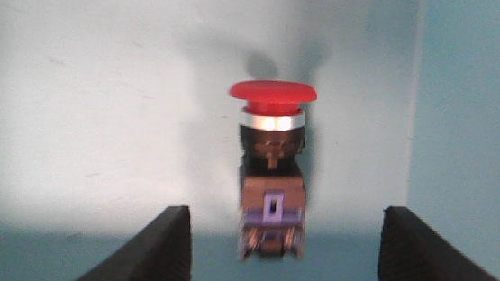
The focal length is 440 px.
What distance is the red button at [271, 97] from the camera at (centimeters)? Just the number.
19.0
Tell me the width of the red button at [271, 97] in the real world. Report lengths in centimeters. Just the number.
1.6
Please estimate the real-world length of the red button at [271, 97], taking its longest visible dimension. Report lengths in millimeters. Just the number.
36
